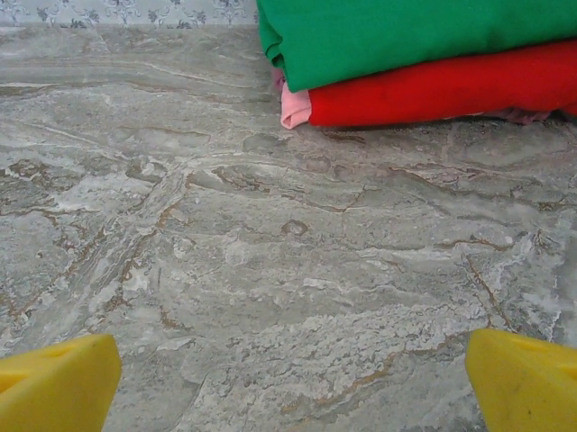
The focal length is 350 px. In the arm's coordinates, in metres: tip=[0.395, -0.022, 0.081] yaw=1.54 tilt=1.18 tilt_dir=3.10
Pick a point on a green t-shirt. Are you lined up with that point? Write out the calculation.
Green t-shirt: pixel (406, 37)
Spot straight below the gripper: (287, 411)
Offset right in the picture ≈ 0.074 m
Offset up in the picture ≈ 0.195 m
Picture right, in the arm's axes = (cos(yaw), sin(yaw)) = (cos(1.54), sin(1.54)) = (0.031, 1.000)
Picture up, in the arm's axes = (-sin(yaw), cos(yaw)) = (-1.000, 0.031)
Move = offset right × picture right + offset up × picture up = 0.074 × (0.031, 1.000) + 0.195 × (-1.000, 0.031) = (-0.193, 0.080) m
Target = tip + move = (0.395, -0.022) + (-0.193, 0.080) = (0.202, 0.058) m
Length of the move = √((-0.193)² + 0.080²) = 0.209 m
Lined up (within 0.02 m)? 0.209 ≥ 0.02, so no
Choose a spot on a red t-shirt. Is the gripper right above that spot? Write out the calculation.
Red t-shirt: pixel (442, 91)
Spot straight below the gripper: (287, 411)
Offset right in the picture ≈ 0.101 m
Offset up in the picture ≈ 0.178 m
Picture right, in the arm's axes = (cos(yaw), sin(yaw)) = (cos(1.54), sin(1.54)) = (0.031, 1.000)
Picture up, in the arm's axes = (-sin(yaw), cos(yaw)) = (-1.000, 0.031)
Move = offset right × picture right + offset up × picture up = 0.101 × (0.031, 1.000) + 0.178 × (-1.000, 0.031) = (-0.175, 0.107) m
Target = tip + move = (0.395, -0.022) + (-0.175, 0.107) = (0.220, 0.085) m
Length of the move = √((-0.175)² + 0.107²) = 0.205 m
Lined up (within 0.02 m)? 0.205 ≥ 0.02, so no
